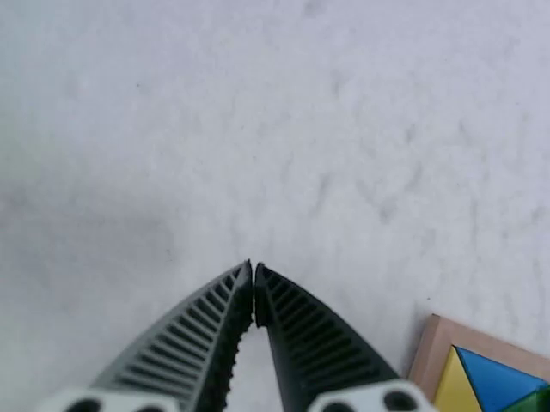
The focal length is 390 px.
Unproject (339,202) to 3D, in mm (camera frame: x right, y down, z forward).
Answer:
(29, -2, 178)

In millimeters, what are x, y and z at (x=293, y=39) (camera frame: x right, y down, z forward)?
(9, -78, 183)

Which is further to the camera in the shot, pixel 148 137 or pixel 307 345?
pixel 148 137

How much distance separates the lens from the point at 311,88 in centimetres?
18.2

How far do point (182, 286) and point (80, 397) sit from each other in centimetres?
9.2

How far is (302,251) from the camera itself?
174mm

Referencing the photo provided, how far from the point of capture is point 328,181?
178 mm

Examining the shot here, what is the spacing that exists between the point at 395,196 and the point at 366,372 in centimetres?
11.3

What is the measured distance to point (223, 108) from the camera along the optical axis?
6.89 inches

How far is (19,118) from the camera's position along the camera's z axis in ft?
0.53

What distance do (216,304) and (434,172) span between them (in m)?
0.13

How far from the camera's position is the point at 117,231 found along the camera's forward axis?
0.16 meters

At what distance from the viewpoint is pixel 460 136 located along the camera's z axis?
0.19 meters

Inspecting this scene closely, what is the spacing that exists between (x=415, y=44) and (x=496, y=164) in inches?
2.79

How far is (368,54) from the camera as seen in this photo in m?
0.19

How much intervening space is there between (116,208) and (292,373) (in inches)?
4.38

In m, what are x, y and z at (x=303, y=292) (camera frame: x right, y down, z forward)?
(0.008, 0.025, 0.112)

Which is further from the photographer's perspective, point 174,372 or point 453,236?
point 453,236

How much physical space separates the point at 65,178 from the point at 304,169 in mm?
102

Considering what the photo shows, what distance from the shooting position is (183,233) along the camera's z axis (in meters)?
0.17

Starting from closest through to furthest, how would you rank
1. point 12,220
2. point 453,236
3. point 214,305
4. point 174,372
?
point 174,372 < point 214,305 < point 12,220 < point 453,236

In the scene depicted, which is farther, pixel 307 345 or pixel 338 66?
pixel 338 66

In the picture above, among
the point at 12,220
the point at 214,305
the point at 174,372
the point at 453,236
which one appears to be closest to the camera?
the point at 174,372
